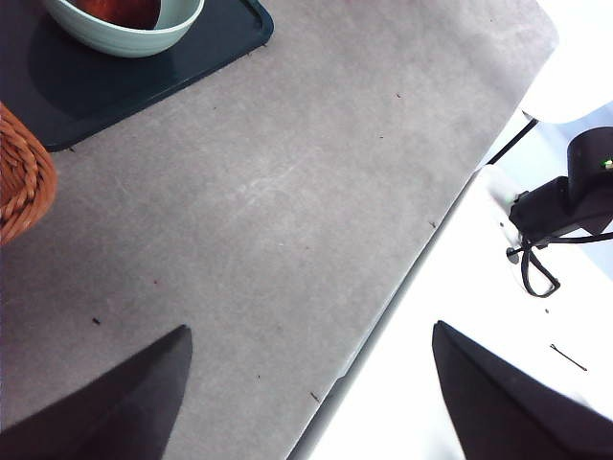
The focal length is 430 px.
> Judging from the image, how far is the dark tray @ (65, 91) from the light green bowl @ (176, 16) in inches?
4.2 inches.
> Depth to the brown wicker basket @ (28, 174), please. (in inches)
8.9 inches.
